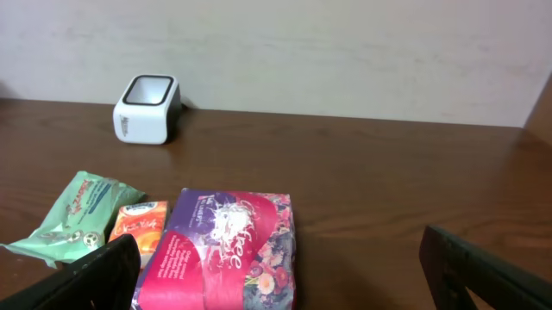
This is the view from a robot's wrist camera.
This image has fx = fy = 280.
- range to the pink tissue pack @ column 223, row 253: 22.2 cm.
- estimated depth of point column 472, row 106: 58.0 cm.
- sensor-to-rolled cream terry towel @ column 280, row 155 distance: No rolled cream terry towel visible.
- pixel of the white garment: Can't see any white garment.
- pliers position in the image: Not in this picture.
